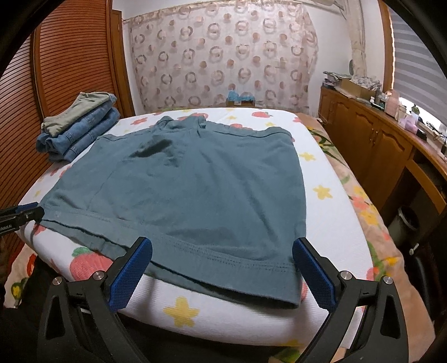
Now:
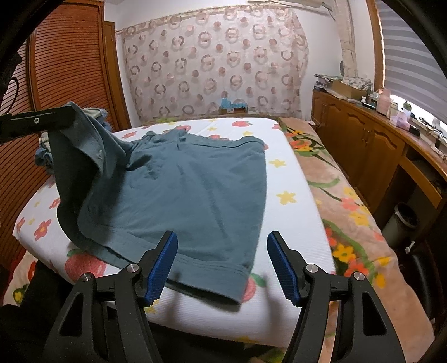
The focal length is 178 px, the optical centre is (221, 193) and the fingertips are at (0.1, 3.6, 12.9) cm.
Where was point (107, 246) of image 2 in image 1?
[124, 245]
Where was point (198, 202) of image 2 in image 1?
[233, 193]
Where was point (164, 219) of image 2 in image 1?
[196, 213]
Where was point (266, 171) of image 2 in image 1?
[300, 164]
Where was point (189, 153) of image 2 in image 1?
[212, 141]
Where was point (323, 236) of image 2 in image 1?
[361, 236]
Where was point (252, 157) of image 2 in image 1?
[283, 149]
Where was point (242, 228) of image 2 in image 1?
[286, 224]
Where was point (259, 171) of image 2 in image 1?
[293, 163]
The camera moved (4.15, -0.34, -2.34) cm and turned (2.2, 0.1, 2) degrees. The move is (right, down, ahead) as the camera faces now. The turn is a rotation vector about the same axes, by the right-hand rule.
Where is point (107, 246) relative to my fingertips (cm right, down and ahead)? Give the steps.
In image 1: (124, 245)
Lens distortion: too large to triangulate
Depth ≈ 16.9 cm
Right of the camera ≈ -13.4 cm
Down from the camera ≈ 6.3 cm
From the fingertips = (right, down, depth) - fingertips = (-13.4, 6.3, 16.9) - (0.1, 3.6, 12.9) = (-13.5, 2.7, 4.0) cm
Between the fingers? no
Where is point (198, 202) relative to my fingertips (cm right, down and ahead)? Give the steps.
In image 1: (233, 193)
Lens distortion: small
Corrected for the turn = (233, 193) rotated by (-2.2, -0.1, -2) degrees = (233, 199)
Parallax in x = 233 - 198 = 35 px
Pixels from centre = 233 - 221 = 12 px
Depth = (focal length × move right - pixels from centre × move ahead) / parallax = (178 × 4.15 - 12 × (-2.34)) / 35 = (738.7 - (-28.08)) / 35 = 766.78 / 35 = 21.9 cm
Right of the camera = (x - centre x) × depth / focal length = (198 - 221) × 21.9 / 178 = -2.8 cm
Down from the camera = (y - centre y) × depth / focal length = (202 - 193) × 21.9 / 178 = 1.1 cm
From the fingertips = (right, down, depth) - fingertips = (-2.8, 1.1, 21.9) - (0.1, 3.6, 12.9) = (-2.9, -2.5, 9.0) cm
Between the fingers? no
